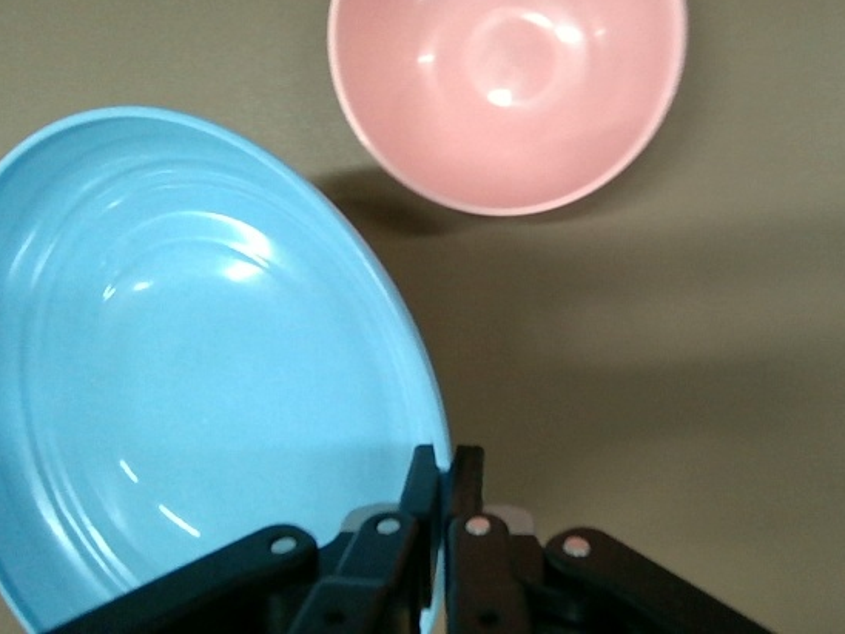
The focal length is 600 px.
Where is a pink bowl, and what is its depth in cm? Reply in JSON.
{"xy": [509, 25], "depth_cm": 26.6}
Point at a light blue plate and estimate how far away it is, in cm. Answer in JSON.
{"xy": [215, 375], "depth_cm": 18.5}
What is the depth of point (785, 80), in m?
0.271
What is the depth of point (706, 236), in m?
0.282
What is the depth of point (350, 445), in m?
0.175
